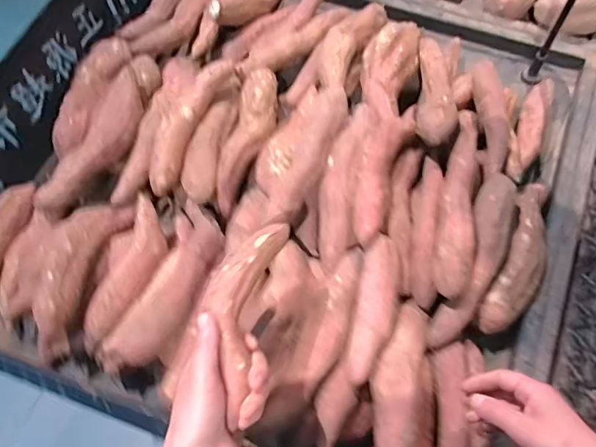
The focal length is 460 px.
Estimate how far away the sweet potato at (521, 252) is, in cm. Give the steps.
Opposite edges: (542, 184), (490, 334)
True span ≈ 21.5 cm
Span in pixels = sqrt((542 - 490)^2 + (334 - 184)^2) = 159 px
Depth = focal length * true span / span in pixels = 460 * 21.5 / 159 = 62.2 cm
